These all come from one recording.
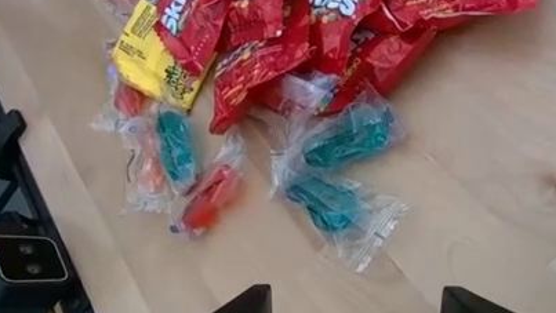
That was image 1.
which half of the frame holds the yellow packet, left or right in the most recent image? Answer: left
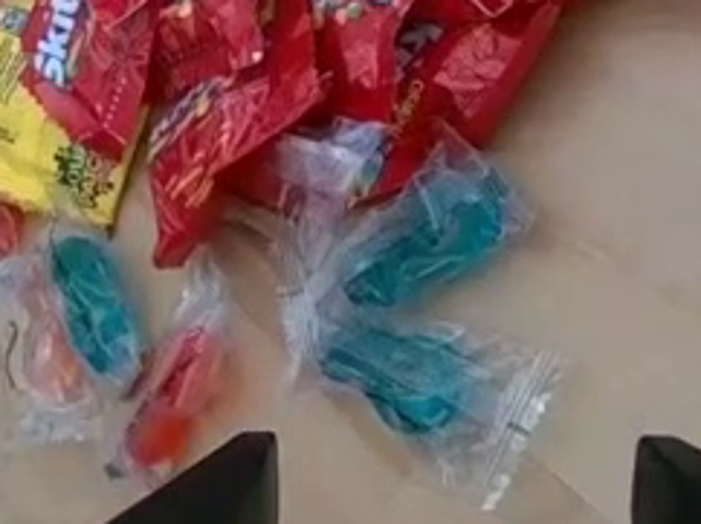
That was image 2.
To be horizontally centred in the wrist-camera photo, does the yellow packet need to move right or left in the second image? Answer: right
